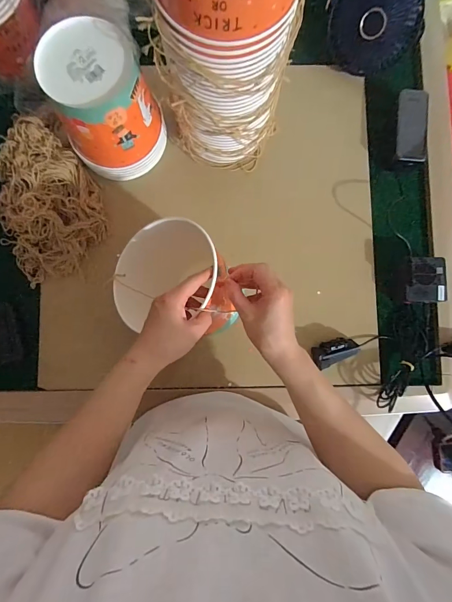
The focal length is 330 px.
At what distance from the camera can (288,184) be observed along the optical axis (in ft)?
2.023

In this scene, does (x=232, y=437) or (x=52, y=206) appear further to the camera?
(x=52, y=206)

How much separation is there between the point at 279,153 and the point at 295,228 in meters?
0.139

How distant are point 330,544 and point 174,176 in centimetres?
60.6

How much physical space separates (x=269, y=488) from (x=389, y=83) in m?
0.701

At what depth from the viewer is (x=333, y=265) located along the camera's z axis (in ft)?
1.985

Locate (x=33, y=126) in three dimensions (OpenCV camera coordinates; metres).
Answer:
(-0.332, -0.302, 0.570)

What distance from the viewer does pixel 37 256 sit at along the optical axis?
1.875 feet

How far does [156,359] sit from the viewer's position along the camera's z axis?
1.187 feet

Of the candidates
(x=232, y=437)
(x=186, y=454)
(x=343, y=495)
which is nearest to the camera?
(x=343, y=495)

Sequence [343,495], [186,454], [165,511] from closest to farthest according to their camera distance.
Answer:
[165,511], [343,495], [186,454]

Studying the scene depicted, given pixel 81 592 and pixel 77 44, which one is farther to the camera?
pixel 77 44

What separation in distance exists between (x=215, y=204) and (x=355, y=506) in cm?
53.9

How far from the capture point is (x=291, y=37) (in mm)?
422

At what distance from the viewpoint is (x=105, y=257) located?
596 millimetres

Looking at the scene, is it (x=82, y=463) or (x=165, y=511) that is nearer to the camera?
(x=165, y=511)

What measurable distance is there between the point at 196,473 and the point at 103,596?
10.9cm

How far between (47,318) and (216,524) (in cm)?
47.8

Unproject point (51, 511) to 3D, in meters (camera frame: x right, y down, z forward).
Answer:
(-0.163, 0.196, 0.308)

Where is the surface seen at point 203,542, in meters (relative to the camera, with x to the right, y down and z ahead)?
(-0.015, 0.162, 0.222)

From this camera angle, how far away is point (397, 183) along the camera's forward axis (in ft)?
1.971

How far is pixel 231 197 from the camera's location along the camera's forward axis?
2.107ft

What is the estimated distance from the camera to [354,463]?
0.354m
